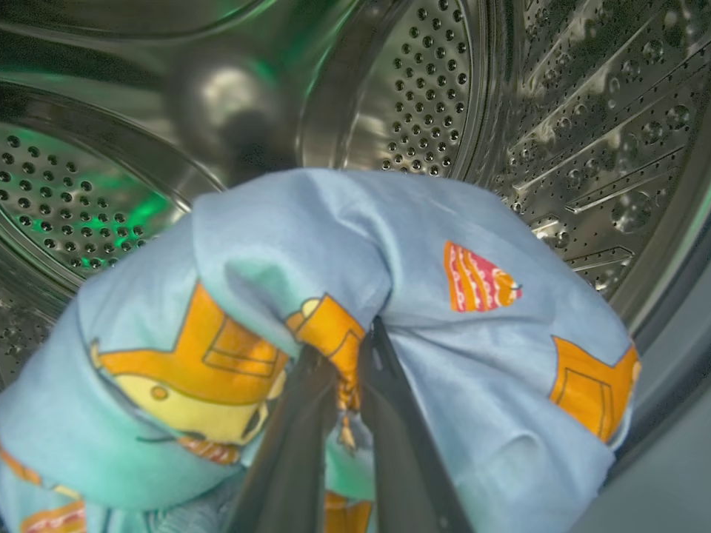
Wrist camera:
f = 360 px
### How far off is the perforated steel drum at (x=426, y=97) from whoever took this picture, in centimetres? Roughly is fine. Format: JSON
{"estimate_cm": 35}

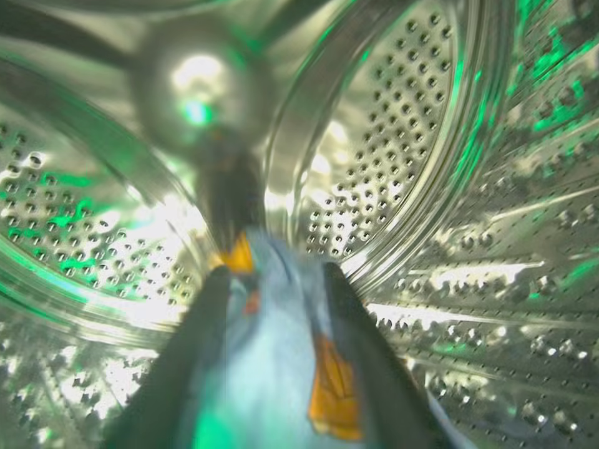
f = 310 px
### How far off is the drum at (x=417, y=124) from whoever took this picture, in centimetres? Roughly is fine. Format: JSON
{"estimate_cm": 30}

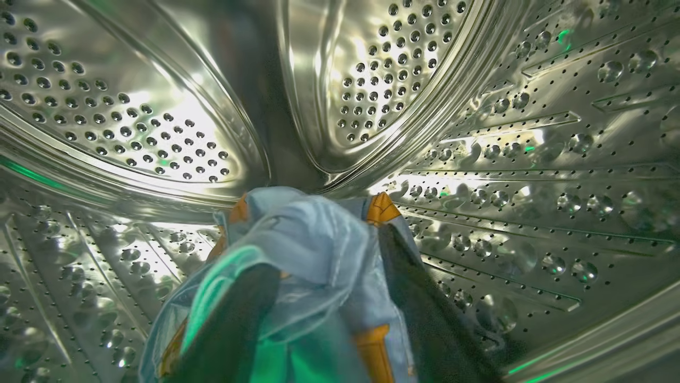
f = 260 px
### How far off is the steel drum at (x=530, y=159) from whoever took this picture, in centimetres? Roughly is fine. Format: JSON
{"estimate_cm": 20}

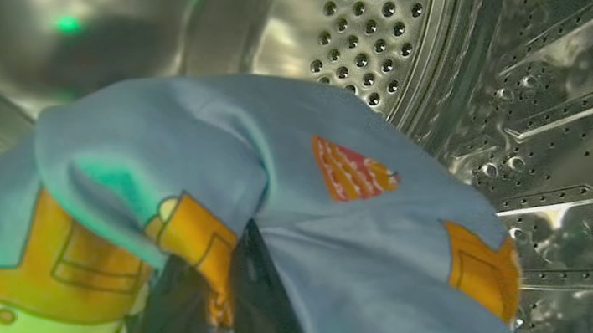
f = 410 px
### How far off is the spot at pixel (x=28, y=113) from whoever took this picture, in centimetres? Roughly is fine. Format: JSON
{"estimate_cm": 23}

